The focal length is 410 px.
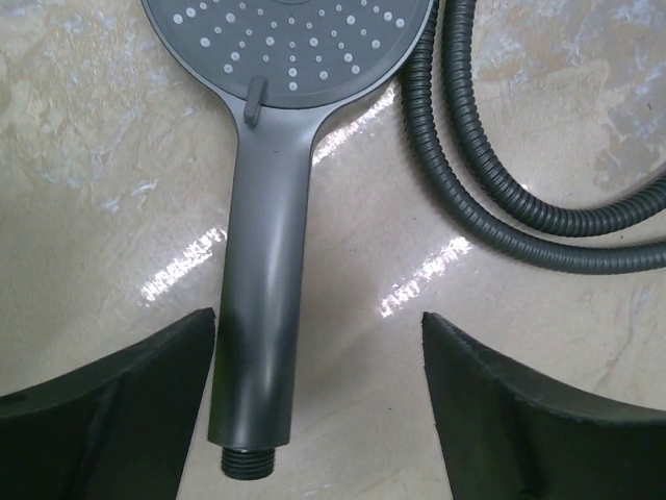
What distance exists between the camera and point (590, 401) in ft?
0.242

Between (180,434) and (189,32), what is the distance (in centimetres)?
14.2

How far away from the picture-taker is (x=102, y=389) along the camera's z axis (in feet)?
0.253

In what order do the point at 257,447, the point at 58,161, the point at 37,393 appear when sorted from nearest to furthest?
the point at 37,393 → the point at 257,447 → the point at 58,161

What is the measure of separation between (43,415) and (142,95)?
0.155 metres

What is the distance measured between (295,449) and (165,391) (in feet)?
0.371

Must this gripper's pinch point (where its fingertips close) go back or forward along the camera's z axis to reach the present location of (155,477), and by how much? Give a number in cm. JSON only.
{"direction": "back", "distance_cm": 5.0}

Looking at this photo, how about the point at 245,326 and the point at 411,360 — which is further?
the point at 411,360

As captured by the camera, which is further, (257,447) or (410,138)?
(410,138)

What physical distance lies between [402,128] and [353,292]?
8.1 centimetres

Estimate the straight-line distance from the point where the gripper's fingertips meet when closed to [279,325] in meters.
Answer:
0.015

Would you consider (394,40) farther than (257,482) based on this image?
No

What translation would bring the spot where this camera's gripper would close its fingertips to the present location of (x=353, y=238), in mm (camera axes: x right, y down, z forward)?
(15, -32, 44)

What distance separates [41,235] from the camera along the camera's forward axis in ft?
0.578

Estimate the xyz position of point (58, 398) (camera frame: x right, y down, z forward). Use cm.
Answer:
(-4.9, 2.5, 7.0)

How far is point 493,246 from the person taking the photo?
7.60 inches

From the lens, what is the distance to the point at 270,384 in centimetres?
14.6

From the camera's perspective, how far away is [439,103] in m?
0.192

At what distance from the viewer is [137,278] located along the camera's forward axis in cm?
18.2

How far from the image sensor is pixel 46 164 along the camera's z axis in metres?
0.174

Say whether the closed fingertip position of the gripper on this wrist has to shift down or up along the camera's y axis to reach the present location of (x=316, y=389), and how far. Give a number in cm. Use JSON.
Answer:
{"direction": "down", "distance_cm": 4.1}

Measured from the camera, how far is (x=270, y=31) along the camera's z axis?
0.514 ft

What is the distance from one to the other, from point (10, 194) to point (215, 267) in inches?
3.63

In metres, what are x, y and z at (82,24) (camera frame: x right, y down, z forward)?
(-0.110, -0.098, 0.172)

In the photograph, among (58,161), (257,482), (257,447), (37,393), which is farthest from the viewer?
(257,482)

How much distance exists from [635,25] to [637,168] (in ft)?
0.231

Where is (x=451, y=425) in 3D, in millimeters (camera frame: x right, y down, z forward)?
(30, 46, 107)
